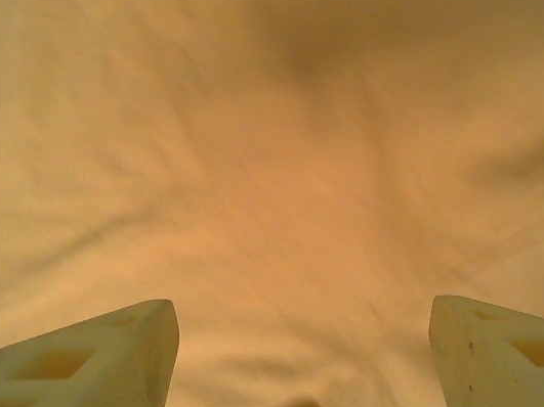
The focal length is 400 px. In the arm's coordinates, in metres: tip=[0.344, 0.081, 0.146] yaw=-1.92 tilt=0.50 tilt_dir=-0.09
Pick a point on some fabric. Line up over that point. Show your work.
Fabric: pixel (297, 129)
Going straight down, the gripper lands at: (333, 239)
Offset right in the picture ~ -0.019 m
Offset up in the picture ~ 0.061 m
Picture right, in the arm's axes = (cos(yaw), sin(yaw)) = (cos(-1.92), sin(-1.92)) = (-0.342, -0.940)
Picture up, in the arm's axes = (-sin(yaw), cos(yaw)) = (0.940, -0.342)
Move = offset right * picture right + offset up * picture up = -0.019 * (-0.342, -0.940) + 0.061 * (0.940, -0.342) = (0.064, -0.003) m
New position = tip + move = (0.344, 0.081) + (0.064, -0.003) = (0.408, 0.078) m
Length of the move = sqrt(0.064**2 + (-0.003)**2) = 0.064 m
Already lined up (within 0.02 m)? 0.064 >= 0.02, so no
